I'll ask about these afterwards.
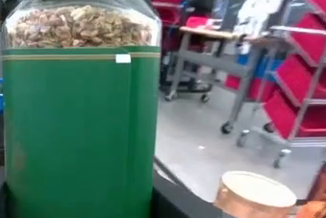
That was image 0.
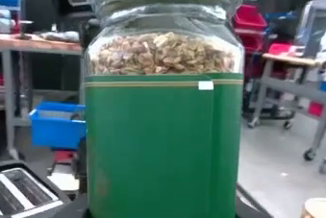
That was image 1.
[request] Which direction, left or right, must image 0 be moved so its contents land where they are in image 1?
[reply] right
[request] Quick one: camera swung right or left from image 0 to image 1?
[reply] left
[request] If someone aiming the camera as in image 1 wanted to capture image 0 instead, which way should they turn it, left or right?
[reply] right
